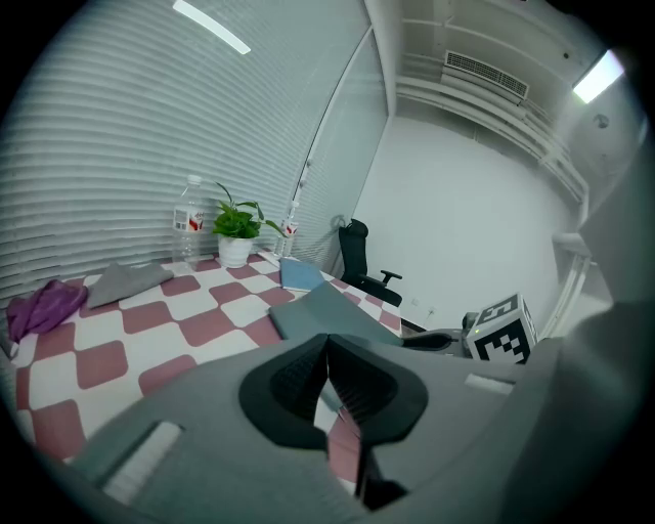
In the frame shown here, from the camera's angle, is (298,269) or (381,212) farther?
(381,212)

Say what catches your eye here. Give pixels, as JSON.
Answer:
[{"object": "notebook", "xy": [329, 313]}]

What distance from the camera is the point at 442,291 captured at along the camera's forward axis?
65.11 inches

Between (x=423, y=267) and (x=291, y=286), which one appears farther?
(x=423, y=267)

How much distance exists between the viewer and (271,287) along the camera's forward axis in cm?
39.9

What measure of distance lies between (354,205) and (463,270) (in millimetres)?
1569

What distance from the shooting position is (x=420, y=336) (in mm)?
216

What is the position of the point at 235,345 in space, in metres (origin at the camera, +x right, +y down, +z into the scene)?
(-0.143, 0.135, 0.204)

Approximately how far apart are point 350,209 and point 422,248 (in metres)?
0.96

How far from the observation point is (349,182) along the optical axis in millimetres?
1257

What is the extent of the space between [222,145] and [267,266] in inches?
15.87

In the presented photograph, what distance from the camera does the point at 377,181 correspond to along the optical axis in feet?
5.41

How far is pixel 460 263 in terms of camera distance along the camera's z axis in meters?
1.55

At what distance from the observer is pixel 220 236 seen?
0.37 m

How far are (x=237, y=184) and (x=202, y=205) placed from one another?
137mm

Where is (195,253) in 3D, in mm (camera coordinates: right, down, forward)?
(-320, -16, 312)

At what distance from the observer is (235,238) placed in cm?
37.3

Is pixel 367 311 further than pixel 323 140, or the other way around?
pixel 323 140
